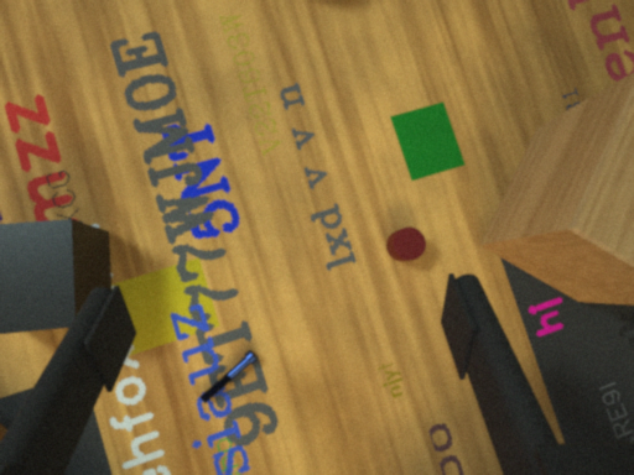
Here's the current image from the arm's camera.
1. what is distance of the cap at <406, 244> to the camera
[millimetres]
Around 198 millimeters.
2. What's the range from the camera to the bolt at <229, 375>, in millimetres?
Around 191 millimeters.
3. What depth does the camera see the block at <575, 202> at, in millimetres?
Around 155 millimeters.
